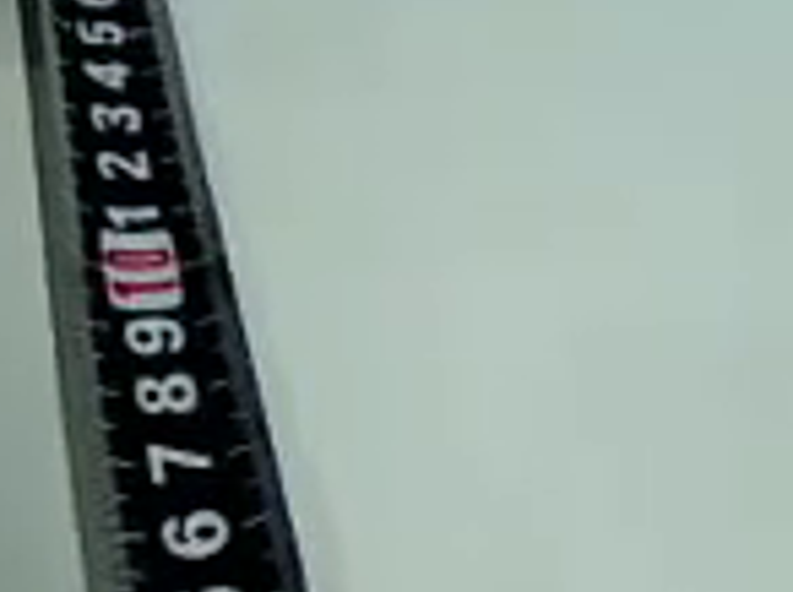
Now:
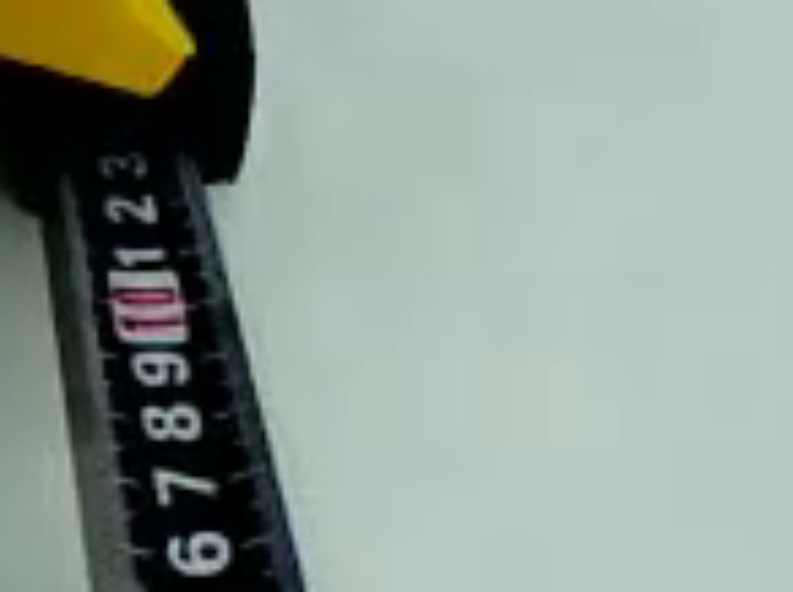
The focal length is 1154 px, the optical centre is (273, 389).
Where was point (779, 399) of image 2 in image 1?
[639, 47]
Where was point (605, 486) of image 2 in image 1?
[477, 102]
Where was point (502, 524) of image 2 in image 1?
[385, 127]
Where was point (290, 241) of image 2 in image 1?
out of view
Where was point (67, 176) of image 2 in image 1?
out of view
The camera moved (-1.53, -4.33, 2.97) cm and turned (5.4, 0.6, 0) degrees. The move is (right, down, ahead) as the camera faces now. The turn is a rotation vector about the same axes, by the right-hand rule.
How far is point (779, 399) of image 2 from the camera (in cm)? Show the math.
In image 1: (639, 47)
Lens distortion: too large to triangulate
Estimated depth: about 16.4 cm
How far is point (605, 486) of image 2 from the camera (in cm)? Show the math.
In image 1: (477, 102)
Lens distortion: too large to triangulate
Estimated depth: about 15.7 cm
